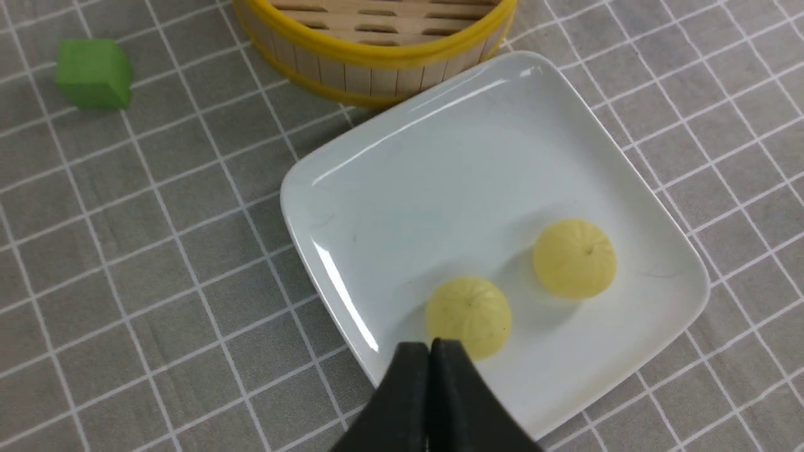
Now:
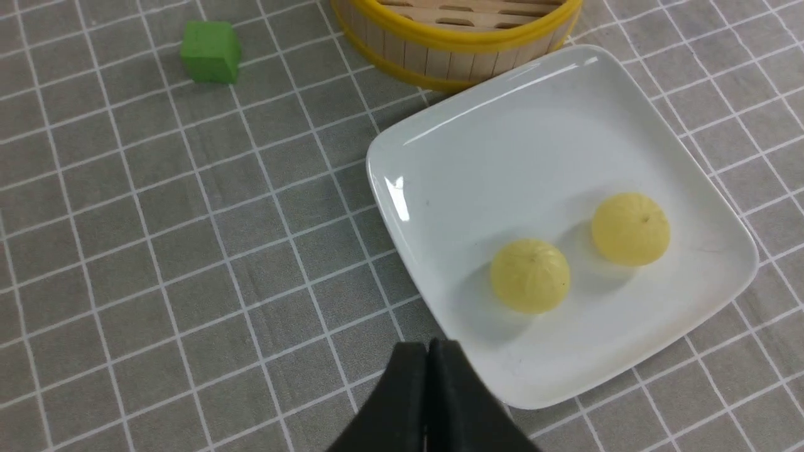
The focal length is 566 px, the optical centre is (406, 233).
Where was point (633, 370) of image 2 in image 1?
[582, 413]
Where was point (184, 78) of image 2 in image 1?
[66, 105]
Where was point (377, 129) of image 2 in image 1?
[294, 155]
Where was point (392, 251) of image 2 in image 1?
[315, 296]
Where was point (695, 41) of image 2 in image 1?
[640, 39]
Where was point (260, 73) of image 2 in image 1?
[157, 93]
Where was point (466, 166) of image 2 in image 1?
[396, 194]
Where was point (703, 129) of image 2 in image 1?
[649, 139]
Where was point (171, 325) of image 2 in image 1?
[66, 398]
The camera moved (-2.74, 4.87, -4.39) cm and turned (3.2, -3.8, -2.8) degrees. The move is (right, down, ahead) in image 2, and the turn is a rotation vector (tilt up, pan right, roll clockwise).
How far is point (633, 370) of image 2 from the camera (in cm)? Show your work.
Same point in image 1: (582, 413)
Lens distortion: small
With the camera's turn undone = (582, 413) rotated by (-3.2, 3.8, 2.8) degrees = (618, 463)
Parallax in y = 463 - 370 = 93 px
Pixels from centre = 463 - 233 = 230 px
Depth = (focal length × move down - pixels from centre × move ahead) / parallax = (566 × 4.87 - 230 × (-4.39)) / 93 = (2756.42 - (-1009.7)) / 93 = 3766.12 / 93 = 40.5 cm
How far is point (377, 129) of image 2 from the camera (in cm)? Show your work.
Same point in image 1: (294, 155)
Lens distortion: small
With the camera's turn undone = (294, 155) rotated by (-3.2, 3.8, 2.8) degrees = (336, 183)
Parallax in y = 183 - 129 = 54 px
Pixels from centre = 183 - 233 = -50 px
Depth = (focal length × move down - pixels from centre × move ahead) / parallax = (566 × 4.87 - (-50) × (-4.39)) / 54 = (2756.42 - 219.5) / 54 = 2536.92 / 54 = 47.0 cm
